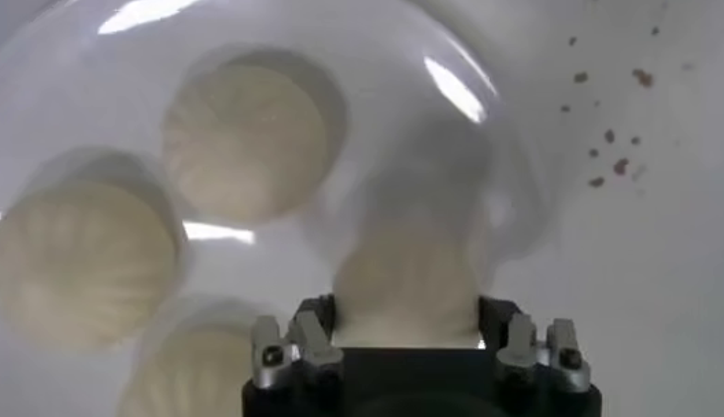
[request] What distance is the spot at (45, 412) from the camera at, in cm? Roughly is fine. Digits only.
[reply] 25
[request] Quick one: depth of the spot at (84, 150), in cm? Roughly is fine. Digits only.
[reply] 24
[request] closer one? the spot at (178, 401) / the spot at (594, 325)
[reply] spot at (178, 401)
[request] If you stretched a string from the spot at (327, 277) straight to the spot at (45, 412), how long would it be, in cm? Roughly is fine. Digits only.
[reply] 16
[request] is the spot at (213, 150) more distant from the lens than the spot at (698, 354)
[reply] no
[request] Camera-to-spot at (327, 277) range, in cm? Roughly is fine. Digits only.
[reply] 26
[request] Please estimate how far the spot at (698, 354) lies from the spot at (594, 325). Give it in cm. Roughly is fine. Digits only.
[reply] 8
